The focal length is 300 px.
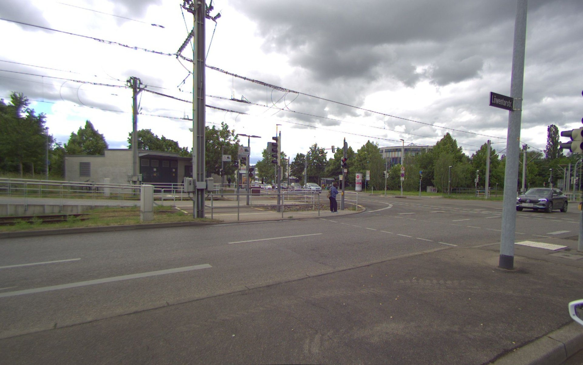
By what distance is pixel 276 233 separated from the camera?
8.45 meters

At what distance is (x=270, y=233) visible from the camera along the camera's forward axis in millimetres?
8452

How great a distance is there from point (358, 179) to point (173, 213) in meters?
56.3

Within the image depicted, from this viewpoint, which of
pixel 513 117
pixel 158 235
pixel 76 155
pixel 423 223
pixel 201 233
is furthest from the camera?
pixel 76 155

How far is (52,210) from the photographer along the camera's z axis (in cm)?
1330

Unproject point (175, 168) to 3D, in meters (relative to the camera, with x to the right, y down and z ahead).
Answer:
(-12.56, -1.69, 31.88)

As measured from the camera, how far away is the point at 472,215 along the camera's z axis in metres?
14.6

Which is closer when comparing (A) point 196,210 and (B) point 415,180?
(A) point 196,210

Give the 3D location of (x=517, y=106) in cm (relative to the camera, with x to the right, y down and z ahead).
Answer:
(377, -127, 503)

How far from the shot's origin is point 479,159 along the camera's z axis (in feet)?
216

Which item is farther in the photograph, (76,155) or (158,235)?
(76,155)

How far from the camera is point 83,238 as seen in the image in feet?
23.8

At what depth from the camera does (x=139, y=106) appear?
19.8m

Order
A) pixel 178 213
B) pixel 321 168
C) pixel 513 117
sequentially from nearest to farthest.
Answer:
1. pixel 513 117
2. pixel 178 213
3. pixel 321 168

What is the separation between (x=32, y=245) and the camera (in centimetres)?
663

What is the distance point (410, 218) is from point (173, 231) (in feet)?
31.3

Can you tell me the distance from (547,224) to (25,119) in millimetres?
35893

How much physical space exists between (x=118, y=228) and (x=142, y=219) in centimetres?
89

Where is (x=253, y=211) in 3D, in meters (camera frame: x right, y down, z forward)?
(-1.94, 1.22, 14.21)

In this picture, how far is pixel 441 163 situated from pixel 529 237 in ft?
171

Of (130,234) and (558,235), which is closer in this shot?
(130,234)

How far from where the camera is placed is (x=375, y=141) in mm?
62272

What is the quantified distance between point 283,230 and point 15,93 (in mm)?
29104
